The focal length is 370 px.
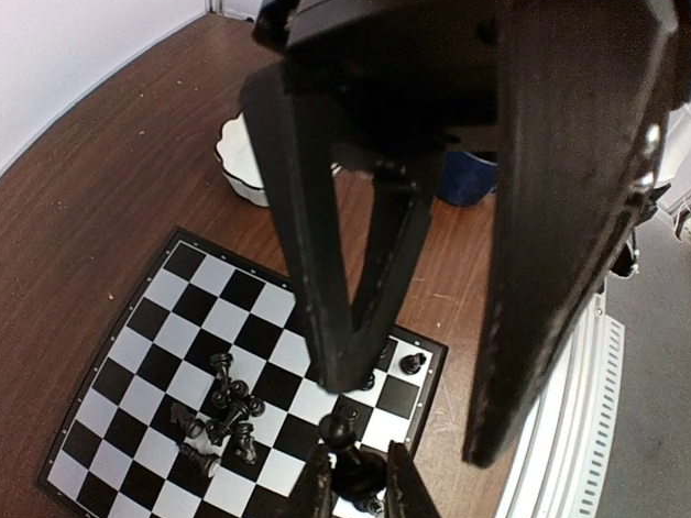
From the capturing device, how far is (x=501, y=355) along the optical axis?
0.051 meters

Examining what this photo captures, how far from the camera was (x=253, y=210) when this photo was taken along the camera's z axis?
0.377m

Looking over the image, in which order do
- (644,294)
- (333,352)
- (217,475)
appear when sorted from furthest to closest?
(644,294)
(217,475)
(333,352)

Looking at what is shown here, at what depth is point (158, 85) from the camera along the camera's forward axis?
45.8 centimetres

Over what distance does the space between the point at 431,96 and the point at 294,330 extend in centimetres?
25.4

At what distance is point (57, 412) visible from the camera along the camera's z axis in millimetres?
245

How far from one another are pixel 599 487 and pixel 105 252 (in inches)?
22.68

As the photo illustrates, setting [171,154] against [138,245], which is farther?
[171,154]

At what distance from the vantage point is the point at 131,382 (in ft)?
0.853

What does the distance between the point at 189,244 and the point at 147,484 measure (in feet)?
0.707

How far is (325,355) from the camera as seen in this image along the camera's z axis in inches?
3.37

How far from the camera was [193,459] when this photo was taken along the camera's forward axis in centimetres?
23.8

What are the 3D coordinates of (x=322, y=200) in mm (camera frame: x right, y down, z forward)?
(-5, -13, 82)

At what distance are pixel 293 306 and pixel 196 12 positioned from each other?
651mm

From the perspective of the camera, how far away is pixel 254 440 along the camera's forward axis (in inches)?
10.14

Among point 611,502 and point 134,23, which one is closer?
point 611,502

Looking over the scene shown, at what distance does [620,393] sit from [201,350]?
0.454 m

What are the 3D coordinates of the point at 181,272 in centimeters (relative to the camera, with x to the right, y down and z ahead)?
(-14.9, 1.1, 31.5)

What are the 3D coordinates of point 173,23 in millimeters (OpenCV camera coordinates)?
(-327, -445, 555)

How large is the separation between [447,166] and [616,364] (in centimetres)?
31.7

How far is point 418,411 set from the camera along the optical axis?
0.289 m

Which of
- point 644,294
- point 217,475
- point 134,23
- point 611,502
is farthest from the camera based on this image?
point 134,23
